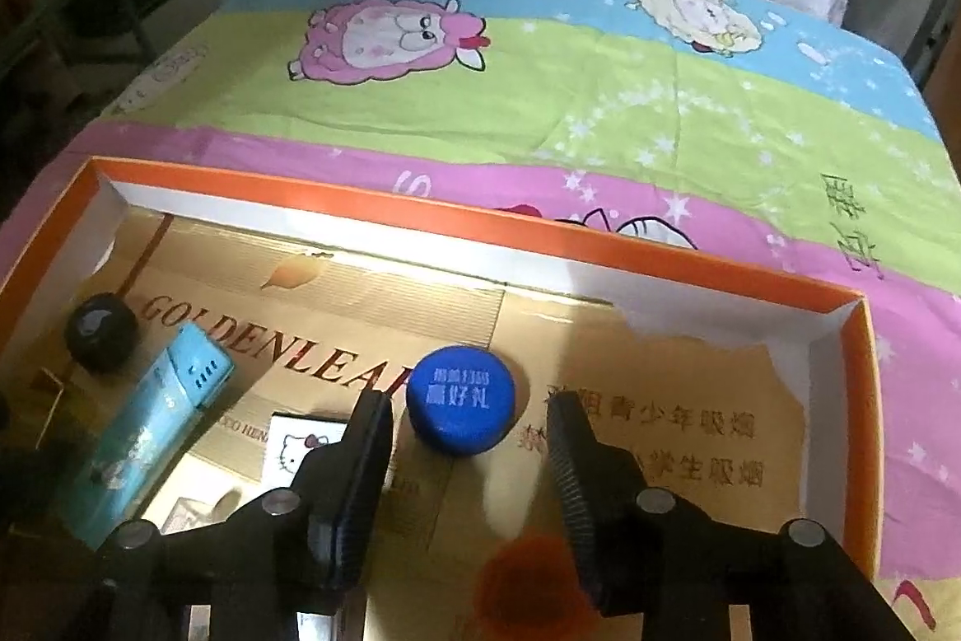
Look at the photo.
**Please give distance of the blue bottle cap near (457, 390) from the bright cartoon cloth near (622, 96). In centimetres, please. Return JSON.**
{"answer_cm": 16.6}

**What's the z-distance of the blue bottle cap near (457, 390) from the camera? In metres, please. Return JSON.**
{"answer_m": 0.131}

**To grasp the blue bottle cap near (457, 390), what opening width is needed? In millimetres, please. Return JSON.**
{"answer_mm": 29}

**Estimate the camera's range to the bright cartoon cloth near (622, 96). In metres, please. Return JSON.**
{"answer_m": 0.225}

